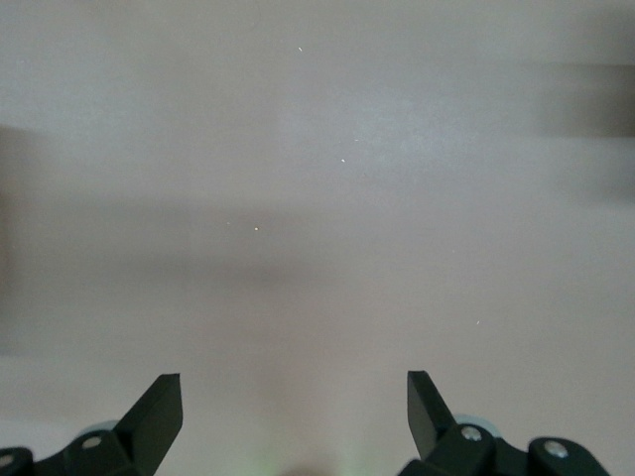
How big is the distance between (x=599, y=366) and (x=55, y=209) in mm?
938

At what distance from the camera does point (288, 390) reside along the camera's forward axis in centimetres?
66.8

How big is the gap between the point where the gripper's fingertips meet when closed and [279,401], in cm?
55.9

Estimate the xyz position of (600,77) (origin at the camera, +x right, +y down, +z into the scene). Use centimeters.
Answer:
(40.6, -23.4, 55.0)

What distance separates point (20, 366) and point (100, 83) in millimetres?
515

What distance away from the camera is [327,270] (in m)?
0.623

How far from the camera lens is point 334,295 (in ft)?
2.069

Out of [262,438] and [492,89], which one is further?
[262,438]

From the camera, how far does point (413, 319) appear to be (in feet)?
2.079

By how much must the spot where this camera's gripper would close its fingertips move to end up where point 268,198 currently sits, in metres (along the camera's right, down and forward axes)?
(-0.070, -0.124, 0.440)

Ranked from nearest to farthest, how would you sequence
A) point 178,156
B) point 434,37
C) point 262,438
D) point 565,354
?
point 434,37 < point 178,156 < point 565,354 < point 262,438

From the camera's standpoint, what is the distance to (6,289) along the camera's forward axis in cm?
65.0

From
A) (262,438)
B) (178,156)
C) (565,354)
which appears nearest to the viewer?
(178,156)

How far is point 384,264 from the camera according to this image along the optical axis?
617 mm

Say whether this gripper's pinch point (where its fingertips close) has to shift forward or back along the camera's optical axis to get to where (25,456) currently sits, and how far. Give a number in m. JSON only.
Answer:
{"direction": "back", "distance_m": 0.068}

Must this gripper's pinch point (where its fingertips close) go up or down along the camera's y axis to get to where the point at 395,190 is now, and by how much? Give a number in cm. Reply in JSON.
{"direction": "up", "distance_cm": 13.5}

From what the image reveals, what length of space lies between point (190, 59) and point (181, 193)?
201 mm

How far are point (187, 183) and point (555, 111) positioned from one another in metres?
0.567

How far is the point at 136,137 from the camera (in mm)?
592

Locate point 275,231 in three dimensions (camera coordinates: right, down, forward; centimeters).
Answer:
(-7.1, -1.3, 61.4)

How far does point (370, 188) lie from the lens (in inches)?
23.44

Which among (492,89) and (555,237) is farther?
(555,237)

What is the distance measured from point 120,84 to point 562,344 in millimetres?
818

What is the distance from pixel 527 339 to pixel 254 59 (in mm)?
622

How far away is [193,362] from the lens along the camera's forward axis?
2.179ft

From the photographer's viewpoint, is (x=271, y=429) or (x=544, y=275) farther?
(x=271, y=429)

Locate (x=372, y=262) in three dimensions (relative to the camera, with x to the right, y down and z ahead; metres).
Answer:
(0.084, 0.036, 0.617)
